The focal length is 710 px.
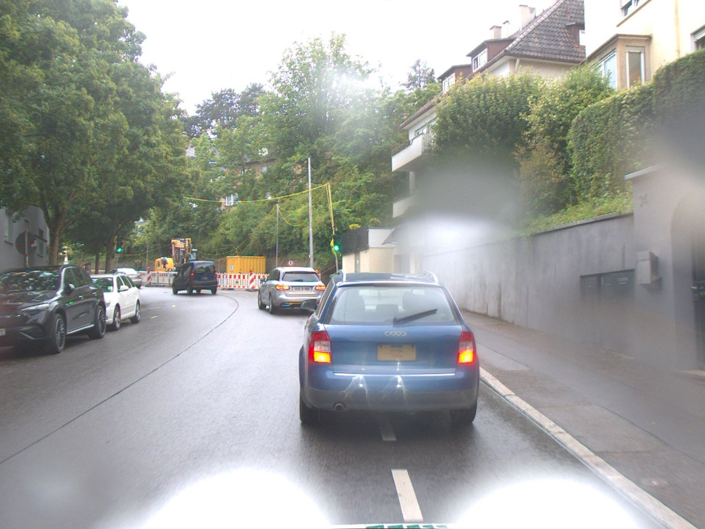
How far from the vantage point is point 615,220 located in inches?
447

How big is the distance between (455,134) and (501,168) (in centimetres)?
179

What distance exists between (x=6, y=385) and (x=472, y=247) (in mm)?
13731

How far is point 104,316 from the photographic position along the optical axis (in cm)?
1683

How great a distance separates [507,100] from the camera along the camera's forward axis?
20853 millimetres

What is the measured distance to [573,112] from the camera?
17.5 m

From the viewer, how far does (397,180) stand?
49.9m

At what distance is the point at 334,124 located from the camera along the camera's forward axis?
62.9 meters

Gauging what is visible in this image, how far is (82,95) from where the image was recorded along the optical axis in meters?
15.0

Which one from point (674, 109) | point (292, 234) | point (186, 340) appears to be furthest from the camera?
point (292, 234)

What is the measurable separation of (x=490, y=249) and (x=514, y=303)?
8.02 ft

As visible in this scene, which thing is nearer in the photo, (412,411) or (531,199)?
(412,411)

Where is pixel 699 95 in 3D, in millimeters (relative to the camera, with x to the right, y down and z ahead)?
(5231, -2425, 10492)

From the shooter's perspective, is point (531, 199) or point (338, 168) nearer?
point (531, 199)

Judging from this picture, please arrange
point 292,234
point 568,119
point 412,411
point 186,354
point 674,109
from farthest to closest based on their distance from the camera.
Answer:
point 292,234 > point 568,119 > point 186,354 > point 674,109 > point 412,411

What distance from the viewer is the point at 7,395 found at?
9.19m

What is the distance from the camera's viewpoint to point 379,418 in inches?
231

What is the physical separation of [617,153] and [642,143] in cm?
84

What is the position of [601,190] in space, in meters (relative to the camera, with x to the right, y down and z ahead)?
(4.98, -1.41, 14.03)

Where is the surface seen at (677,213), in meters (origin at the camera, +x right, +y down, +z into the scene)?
(4.21, -0.63, 9.03)

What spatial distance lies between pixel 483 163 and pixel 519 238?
576 centimetres

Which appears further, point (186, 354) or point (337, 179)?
point (337, 179)

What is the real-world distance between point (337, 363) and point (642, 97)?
29.1 feet
